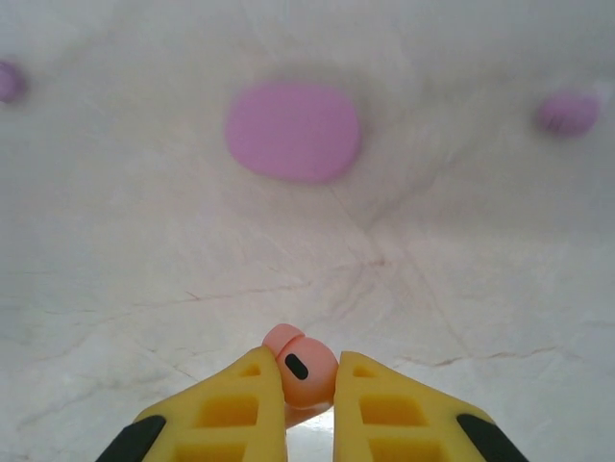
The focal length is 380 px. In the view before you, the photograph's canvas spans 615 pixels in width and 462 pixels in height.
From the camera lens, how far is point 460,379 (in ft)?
0.561

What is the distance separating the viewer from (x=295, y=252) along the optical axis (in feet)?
0.607

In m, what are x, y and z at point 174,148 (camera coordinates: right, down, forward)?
(-0.067, -0.044, 0.197)

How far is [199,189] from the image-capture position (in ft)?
0.638

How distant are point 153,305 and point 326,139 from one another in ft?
0.416

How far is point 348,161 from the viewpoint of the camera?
0.155 m

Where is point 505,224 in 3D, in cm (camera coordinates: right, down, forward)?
(9.0, -0.3, 16.6)

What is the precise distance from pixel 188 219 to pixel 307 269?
68 mm

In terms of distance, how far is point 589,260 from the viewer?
16.0cm

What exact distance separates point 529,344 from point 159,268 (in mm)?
182

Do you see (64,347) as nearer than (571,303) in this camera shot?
No

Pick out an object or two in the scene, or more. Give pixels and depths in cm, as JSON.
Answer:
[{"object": "purple case", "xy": [293, 130], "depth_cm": 16.0}, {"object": "lilac earbud", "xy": [567, 113], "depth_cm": 15.6}, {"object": "salmon earbud", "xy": [309, 370], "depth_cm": 8.0}, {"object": "worktop", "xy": [145, 242], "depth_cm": 20.1}]

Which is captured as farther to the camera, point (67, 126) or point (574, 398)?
point (67, 126)

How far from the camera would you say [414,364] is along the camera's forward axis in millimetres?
175

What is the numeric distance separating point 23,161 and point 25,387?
132 mm

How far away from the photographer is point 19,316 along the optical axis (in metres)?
0.219

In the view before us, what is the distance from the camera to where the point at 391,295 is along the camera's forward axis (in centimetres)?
17.6

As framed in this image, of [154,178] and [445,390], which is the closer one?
[445,390]
